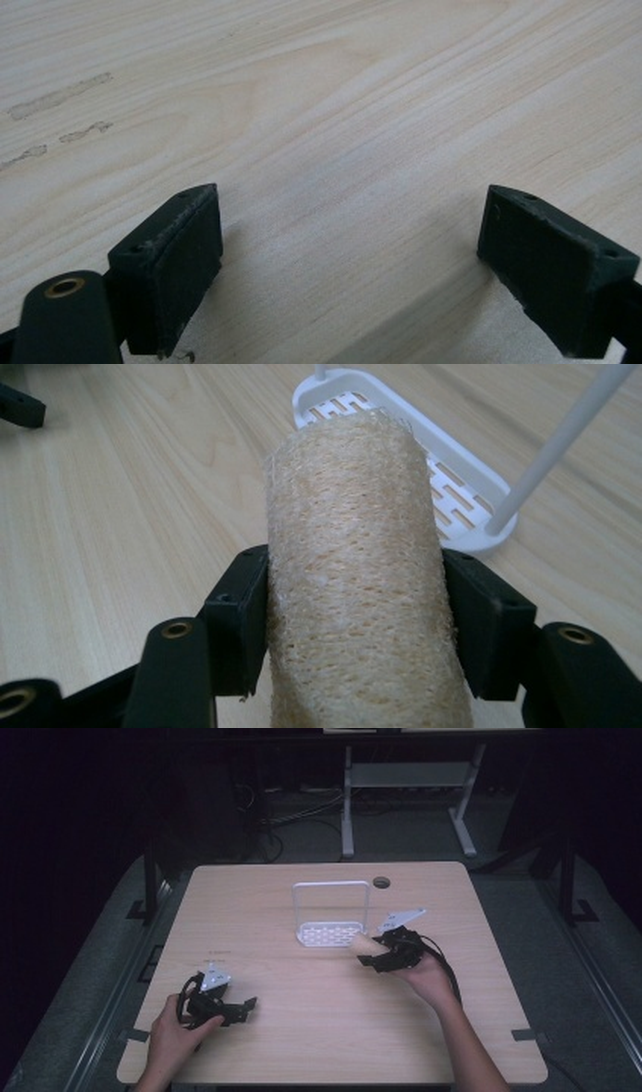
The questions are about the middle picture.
Prompt: Give me the direct distance from the spot at pixel 32,428 to the beige loofah roll at 356,577. I need it in cm.
Response: ~28.5 cm

Prompt: How much distance separates the camera from the beige loofah roll at 356,577? I need it in cm.
Response: ~7.1 cm

Prompt: Tell me how far into the scene the spot at pixel 495,484 sits, measured from the camera. I need it in cm.
Response: ~18.3 cm

Prompt: Find the depth of the spot at pixel 507,653. I need it in cm.
Response: ~6.8 cm

Prompt: In this image, which is closer: the spot at pixel 499,665 or the spot at pixel 32,428?
Response: the spot at pixel 499,665

Prompt: From this vantage point, how far off is the spot at pixel 358,547? I need it in cm.
Response: ~7.3 cm

Prompt: please estimate depth for the spot at pixel 276,428
I need it in cm.
Response: ~23.0 cm

Prompt: What's the distance from my viewpoint to the spot at pixel 467,677? I need it in cm.
Response: ~7.7 cm

